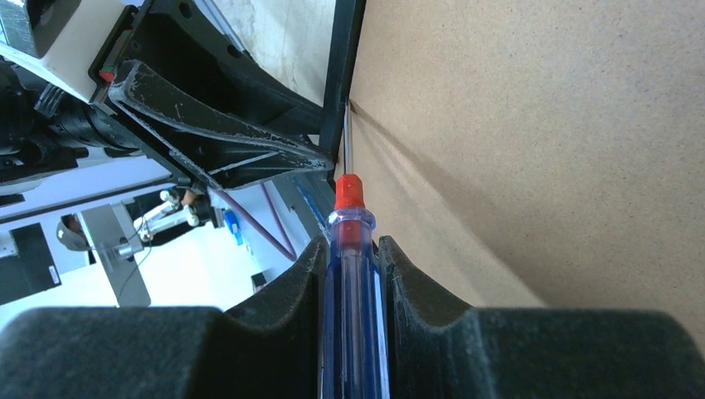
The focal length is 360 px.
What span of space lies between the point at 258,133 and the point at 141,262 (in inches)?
49.95

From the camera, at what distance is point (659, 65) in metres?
0.079

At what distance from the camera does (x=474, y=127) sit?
0.131m

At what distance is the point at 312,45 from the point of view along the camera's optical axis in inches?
10.41

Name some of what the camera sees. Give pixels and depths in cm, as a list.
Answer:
- blue-handled screwdriver (352, 274): 12.6 cm
- backing board (540, 125): 10.8 cm

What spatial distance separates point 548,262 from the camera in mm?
122

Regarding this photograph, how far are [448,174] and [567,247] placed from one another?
54 millimetres

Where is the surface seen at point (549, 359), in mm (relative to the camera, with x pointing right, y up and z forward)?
(17, -14, 31)

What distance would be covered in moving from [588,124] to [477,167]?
0.044m

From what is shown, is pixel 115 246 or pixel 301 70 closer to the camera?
pixel 301 70

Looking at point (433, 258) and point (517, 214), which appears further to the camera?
point (433, 258)

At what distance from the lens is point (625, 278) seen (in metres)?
0.101

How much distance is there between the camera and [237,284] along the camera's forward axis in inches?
114.76

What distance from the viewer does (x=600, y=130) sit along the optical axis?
94 millimetres

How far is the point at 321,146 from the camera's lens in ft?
0.802

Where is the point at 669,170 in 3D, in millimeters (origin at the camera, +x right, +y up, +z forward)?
(73, 8, 84)

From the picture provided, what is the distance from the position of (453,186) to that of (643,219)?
69 mm

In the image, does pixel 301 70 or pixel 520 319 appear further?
pixel 301 70
